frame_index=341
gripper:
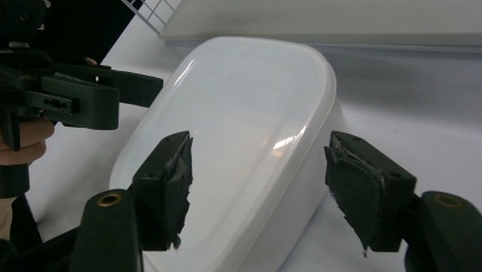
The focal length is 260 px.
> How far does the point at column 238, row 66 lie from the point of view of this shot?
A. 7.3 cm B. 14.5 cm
B. 14.5 cm
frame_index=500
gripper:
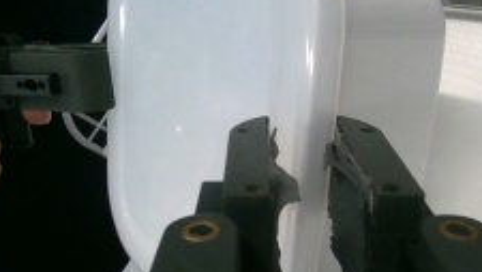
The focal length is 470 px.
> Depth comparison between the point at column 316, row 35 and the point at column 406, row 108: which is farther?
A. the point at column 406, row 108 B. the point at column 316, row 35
A. the point at column 406, row 108
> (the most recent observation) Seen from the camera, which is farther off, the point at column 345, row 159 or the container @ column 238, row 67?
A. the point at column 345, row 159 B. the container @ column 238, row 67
B. the container @ column 238, row 67
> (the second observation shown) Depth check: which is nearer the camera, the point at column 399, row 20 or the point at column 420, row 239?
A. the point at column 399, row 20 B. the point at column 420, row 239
B. the point at column 420, row 239
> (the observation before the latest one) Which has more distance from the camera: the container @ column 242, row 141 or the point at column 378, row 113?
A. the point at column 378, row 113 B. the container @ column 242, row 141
A. the point at column 378, row 113
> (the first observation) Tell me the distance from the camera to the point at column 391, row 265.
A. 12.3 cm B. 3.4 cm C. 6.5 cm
A. 12.3 cm
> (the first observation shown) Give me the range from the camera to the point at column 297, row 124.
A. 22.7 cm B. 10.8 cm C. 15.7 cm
B. 10.8 cm
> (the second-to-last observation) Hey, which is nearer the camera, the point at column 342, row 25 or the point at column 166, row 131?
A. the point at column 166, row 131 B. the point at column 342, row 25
A. the point at column 166, row 131
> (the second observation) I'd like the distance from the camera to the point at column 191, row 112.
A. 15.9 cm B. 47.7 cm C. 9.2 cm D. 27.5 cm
A. 15.9 cm
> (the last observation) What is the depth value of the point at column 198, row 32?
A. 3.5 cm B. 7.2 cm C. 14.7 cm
C. 14.7 cm
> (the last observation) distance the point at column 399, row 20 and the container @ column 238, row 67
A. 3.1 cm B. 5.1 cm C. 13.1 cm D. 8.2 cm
B. 5.1 cm
